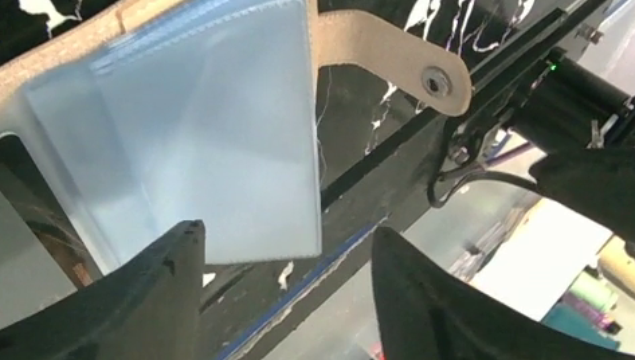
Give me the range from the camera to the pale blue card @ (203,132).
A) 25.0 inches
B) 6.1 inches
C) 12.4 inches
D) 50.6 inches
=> B) 6.1 inches
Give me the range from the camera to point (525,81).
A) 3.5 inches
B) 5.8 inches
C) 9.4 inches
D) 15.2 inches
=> D) 15.2 inches
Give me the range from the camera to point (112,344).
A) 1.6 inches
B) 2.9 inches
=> B) 2.9 inches
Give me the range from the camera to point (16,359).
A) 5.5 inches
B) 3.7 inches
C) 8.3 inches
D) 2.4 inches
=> D) 2.4 inches
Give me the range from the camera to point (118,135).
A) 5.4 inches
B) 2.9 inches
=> A) 5.4 inches
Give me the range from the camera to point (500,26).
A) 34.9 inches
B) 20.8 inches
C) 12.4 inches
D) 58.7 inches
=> C) 12.4 inches
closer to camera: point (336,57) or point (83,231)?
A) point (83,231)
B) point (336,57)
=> A) point (83,231)
